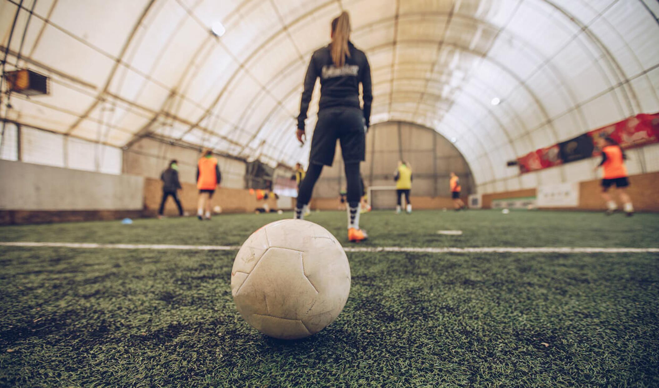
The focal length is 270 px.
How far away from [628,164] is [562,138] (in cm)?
346

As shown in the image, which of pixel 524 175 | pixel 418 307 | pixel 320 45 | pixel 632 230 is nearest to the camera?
pixel 418 307

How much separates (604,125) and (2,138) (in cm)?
1996

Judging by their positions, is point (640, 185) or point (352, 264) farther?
point (640, 185)

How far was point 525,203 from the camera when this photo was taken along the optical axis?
15.9 m

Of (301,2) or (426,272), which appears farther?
(301,2)

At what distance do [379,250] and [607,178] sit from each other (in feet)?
25.6

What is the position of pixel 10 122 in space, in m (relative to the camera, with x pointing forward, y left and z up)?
(7.68, 8.93, 2.01)

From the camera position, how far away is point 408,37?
42.7ft

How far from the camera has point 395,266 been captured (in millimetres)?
1835

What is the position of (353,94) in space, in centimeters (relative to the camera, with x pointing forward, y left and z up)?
(262, -22, 95)

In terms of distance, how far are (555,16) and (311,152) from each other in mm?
12380

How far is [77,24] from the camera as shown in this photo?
22.8 feet

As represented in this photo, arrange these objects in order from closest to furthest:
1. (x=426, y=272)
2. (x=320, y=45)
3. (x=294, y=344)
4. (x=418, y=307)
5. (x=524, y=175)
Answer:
1. (x=294, y=344)
2. (x=418, y=307)
3. (x=426, y=272)
4. (x=320, y=45)
5. (x=524, y=175)

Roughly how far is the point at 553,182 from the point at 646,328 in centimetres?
1637

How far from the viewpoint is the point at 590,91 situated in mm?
10859

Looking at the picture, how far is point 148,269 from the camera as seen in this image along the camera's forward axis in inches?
72.2

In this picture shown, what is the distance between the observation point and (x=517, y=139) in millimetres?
16203

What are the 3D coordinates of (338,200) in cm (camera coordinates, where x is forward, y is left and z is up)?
(2284, -77, -52)

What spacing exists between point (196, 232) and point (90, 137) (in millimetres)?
8928

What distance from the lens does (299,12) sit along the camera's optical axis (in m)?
9.81

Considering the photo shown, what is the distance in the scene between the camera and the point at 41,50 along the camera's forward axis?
7.03 meters

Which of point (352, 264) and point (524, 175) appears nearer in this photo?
point (352, 264)
